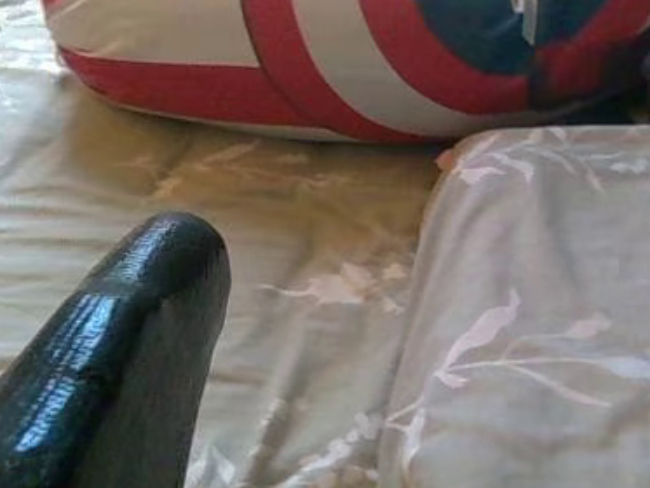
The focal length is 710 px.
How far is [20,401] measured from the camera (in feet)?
0.21

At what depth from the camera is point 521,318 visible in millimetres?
421

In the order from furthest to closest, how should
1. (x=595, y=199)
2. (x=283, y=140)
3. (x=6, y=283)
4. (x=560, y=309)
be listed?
1. (x=283, y=140)
2. (x=6, y=283)
3. (x=595, y=199)
4. (x=560, y=309)

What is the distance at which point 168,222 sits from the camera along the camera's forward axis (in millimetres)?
97

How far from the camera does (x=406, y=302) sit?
0.55 m

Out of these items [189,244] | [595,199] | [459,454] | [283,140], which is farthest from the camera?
[283,140]

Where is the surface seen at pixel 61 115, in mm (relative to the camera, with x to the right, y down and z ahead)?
(-277, -137, 781)

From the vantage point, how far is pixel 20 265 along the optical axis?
23.83 inches

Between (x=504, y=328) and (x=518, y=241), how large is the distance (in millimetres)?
82

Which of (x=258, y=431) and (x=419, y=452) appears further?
(x=258, y=431)

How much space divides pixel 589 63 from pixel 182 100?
1.276 ft

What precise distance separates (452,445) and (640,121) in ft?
1.36

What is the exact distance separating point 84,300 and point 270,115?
0.63 meters

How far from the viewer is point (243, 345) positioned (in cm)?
54.2

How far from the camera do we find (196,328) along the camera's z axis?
92mm

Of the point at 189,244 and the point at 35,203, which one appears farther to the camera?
the point at 35,203

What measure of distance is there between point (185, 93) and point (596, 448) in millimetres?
505

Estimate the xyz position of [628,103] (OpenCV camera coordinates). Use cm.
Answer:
(28.8, -13.3, 64.1)

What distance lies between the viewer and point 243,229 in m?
0.65

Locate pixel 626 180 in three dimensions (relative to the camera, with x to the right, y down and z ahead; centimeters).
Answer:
(23.3, -4.9, 52.4)

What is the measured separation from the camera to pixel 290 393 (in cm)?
50.3

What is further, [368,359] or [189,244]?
[368,359]

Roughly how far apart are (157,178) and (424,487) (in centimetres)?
44.8
